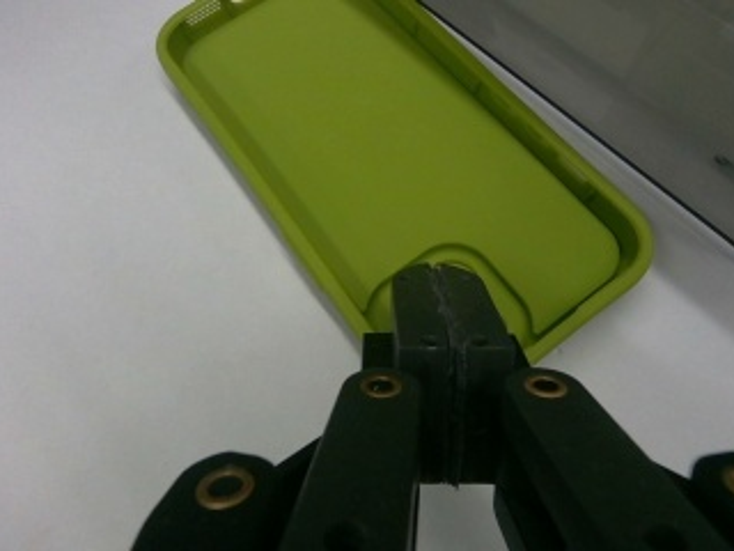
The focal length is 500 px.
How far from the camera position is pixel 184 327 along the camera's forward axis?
137 millimetres

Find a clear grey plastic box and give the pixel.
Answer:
(707,104)

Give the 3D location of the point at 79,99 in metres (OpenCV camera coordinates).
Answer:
(-0.096, -0.059, 0.170)

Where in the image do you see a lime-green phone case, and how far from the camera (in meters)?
[409,148], 0.149 meters

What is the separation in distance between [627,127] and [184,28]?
143 millimetres

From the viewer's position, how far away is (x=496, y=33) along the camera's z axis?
0.151 m

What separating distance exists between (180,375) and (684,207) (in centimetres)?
14.5

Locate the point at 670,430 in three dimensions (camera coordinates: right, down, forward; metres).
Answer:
(0.073, 0.037, 0.116)

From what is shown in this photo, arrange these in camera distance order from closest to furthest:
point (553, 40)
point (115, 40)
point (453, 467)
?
point (453, 467)
point (553, 40)
point (115, 40)

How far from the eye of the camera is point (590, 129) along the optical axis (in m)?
0.144

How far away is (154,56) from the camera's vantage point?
17.4cm

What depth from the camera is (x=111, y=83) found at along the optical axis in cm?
17.1

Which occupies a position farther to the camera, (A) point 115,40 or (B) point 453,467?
(A) point 115,40

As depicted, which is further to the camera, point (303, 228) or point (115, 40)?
point (115, 40)

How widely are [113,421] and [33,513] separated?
27mm

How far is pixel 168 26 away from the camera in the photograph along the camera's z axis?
16.5 cm

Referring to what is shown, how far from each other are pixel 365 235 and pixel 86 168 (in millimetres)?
93

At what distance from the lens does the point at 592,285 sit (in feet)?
0.423

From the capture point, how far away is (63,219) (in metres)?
0.154
